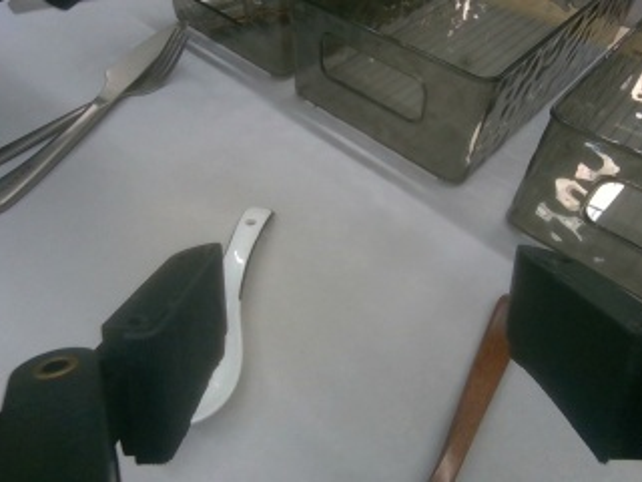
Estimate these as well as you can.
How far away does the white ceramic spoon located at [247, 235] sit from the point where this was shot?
around 0.240 meters
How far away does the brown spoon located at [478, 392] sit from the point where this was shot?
around 0.191 meters
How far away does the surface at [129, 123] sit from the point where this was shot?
around 0.320 meters
